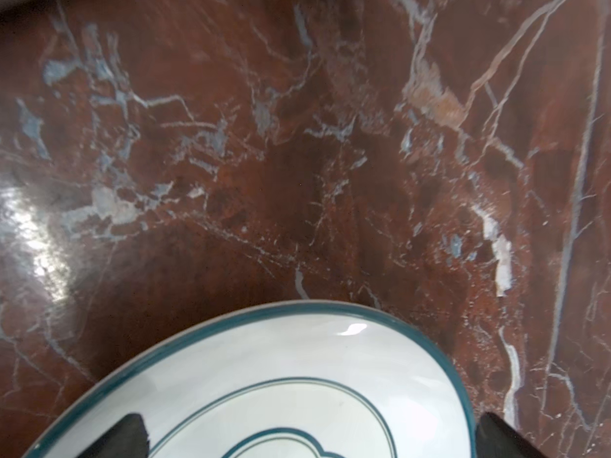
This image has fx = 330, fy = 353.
(1) What distance separates the surface at column 453, row 189 from the surface at column 130, row 79?
Solution: 13.8 cm
(2) Where along the depth axis is the surface at column 90, row 365, counting from the camera?
Solution: 11.2 cm
(3) Say the depth of the surface at column 130, row 79.
Solution: 10.6 cm
(4) Next: depth of the surface at column 593, row 41 minus depth of the surface at column 43, row 78.
Solution: 8.0 cm
(5) So how far away from us is the surface at column 486, row 98 in this picture?
Solution: 15.8 cm
(6) What's the camera's distance to the surface at column 453, row 189?
Solution: 15.8 cm
